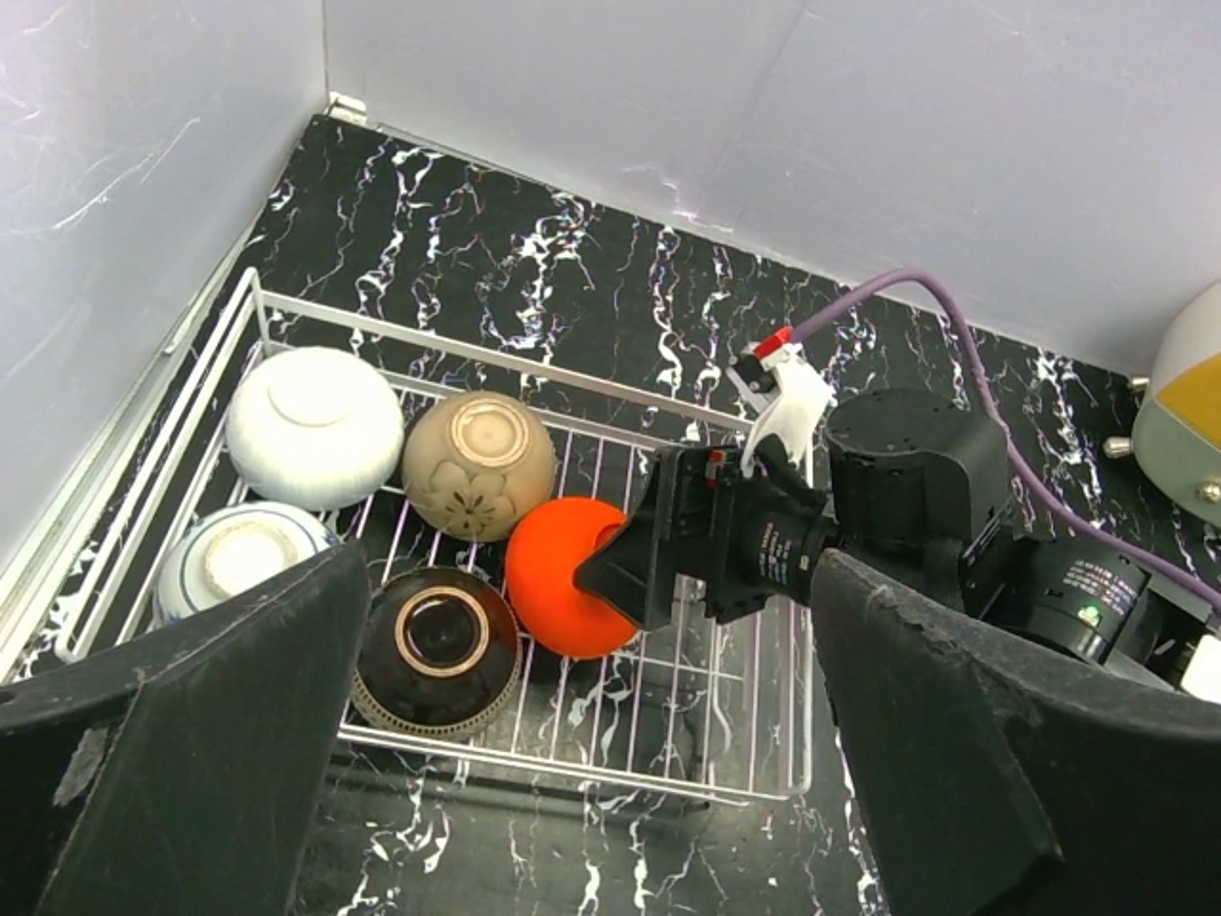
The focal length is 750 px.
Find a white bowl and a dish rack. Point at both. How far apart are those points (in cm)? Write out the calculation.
White bowl: pixel (315, 418), depth ≈ 46.6 cm
Dish rack: pixel (697, 710), depth ≈ 56.0 cm
Gap across the image ≈ 32.9 cm
Depth gap = 56.0 - 46.6 = 9.4 cm
Distance = sqrt(gap across the image^2 + depth gap^2) = sqrt(32.9^2 + 9.4^2) = 34.2 cm
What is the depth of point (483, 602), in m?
0.449
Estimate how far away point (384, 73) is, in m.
0.723
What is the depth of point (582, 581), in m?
0.452
